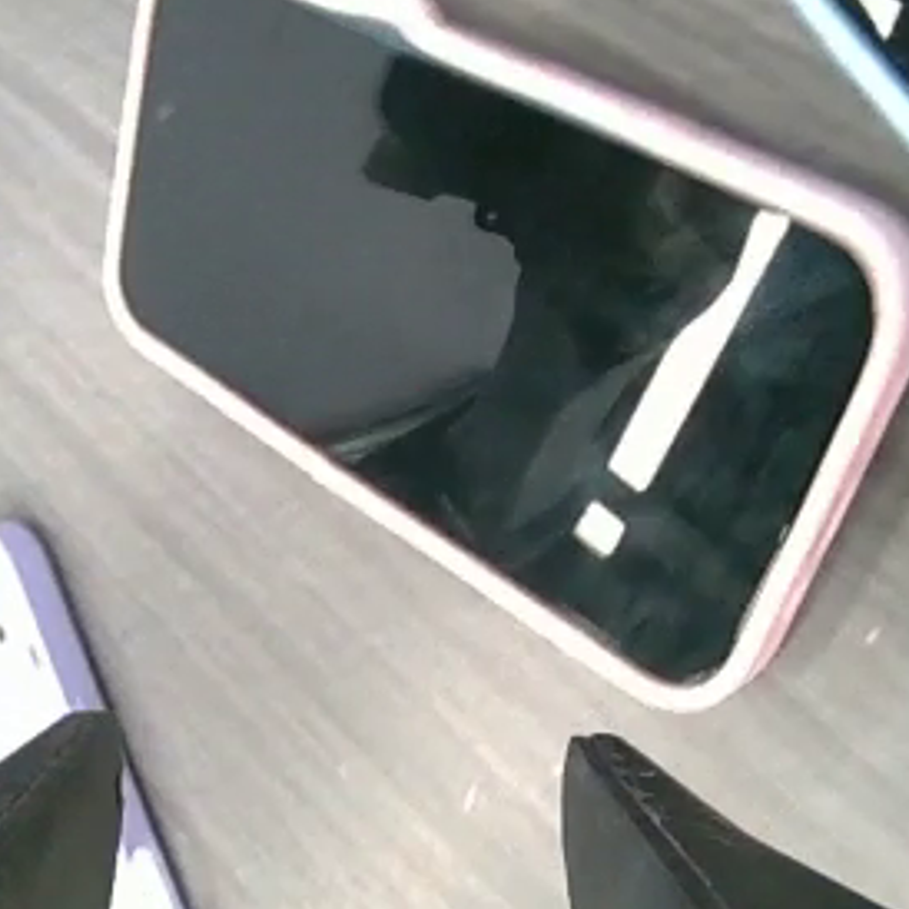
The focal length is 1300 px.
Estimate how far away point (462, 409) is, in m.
0.21
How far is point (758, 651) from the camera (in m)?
0.18
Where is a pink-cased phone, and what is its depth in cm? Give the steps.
Pixel: (403, 14)
Opposite edges: (372, 518), (576, 75)
Span in pixels = √((576 - 372)² + (518 - 75)²) = 488 px
Real span ≈ 7.8 cm
Depth = focal length · real span / span in pixels = 1300 · 7.8 / 488 = 20.8 cm
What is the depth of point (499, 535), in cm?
20.7
